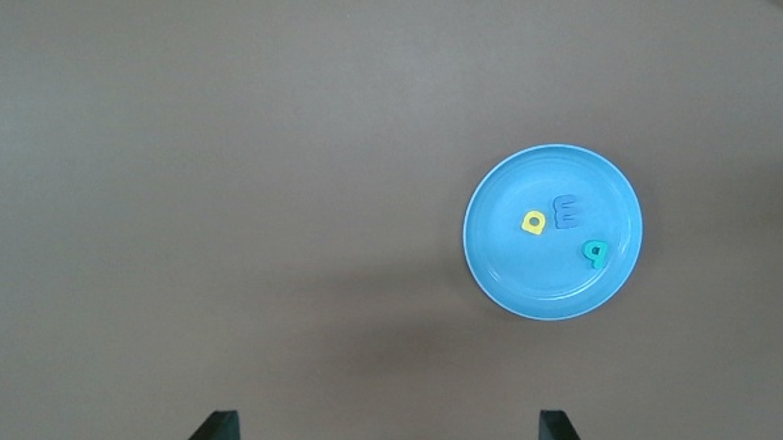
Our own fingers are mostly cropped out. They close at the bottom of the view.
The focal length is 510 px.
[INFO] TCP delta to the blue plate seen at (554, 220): right 16 cm / up 4 cm / forward 41 cm
